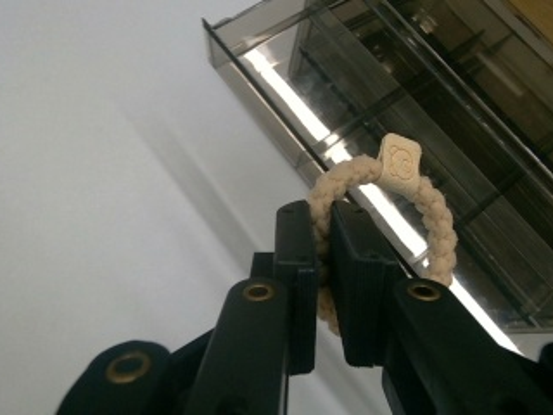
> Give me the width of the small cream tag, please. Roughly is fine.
0.01 meters
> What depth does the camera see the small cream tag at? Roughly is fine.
0.10 meters
